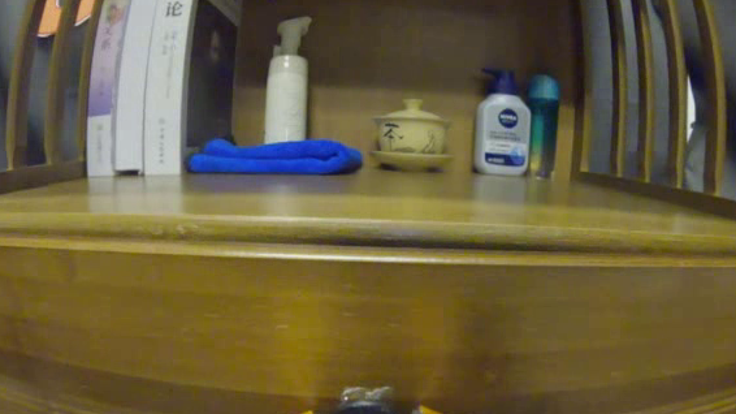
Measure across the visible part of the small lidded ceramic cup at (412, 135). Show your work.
Physical size ≈ 7.2 cm
Edges: (376, 135), (447, 135)
Apparent size = 447 - 376 = 71 px
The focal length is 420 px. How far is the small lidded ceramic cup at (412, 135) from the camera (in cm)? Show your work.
Distance = focal length · physical size / apparent size = 420 · 7.2 / 71 = 42.6 cm
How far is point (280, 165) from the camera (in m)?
0.326
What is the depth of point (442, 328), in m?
0.143
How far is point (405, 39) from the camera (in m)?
0.436
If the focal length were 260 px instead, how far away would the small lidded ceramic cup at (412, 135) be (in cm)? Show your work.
Distance = focal length · physical size / apparent size = 260 · 7.2 / 71 = 26.4 cm
